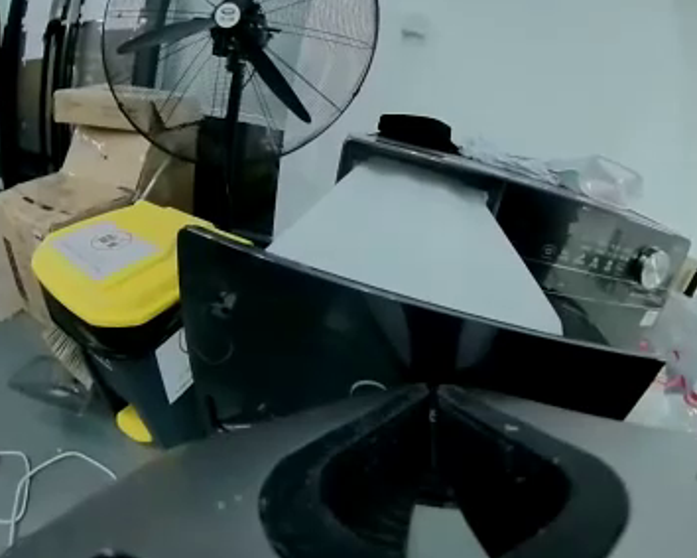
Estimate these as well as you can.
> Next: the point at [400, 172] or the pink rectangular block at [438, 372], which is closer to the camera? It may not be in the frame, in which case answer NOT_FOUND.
NOT_FOUND
> Checking: how far is the point at [457, 111] from my camera right now (centimetres)? Round it. Just the number.
91
> Locate a fan with one point. It may not be in the frame, in which case answer NOT_FOUND.
[241, 24]
> how far away is the point at [178, 172] from the point at [692, 206]
In centimetres, please. Round it. Just the number.
248
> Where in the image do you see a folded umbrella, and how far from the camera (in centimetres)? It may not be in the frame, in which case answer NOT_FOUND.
NOT_FOUND
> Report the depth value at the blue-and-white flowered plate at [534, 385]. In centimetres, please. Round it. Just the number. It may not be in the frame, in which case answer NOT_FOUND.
NOT_FOUND
